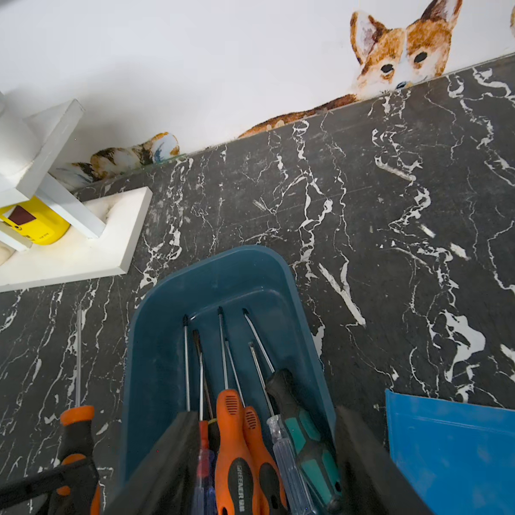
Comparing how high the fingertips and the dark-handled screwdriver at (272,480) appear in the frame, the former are higher.
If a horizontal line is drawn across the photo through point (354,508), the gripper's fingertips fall above it.
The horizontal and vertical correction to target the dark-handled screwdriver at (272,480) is 0.3 centimetres right and 15.1 centimetres down.
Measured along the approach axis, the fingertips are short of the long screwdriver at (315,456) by 6.8 centimetres.
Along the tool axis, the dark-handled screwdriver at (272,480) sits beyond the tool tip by 6.6 centimetres.
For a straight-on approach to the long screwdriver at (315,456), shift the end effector 3.4 centimetres right and 12.7 centimetres down.
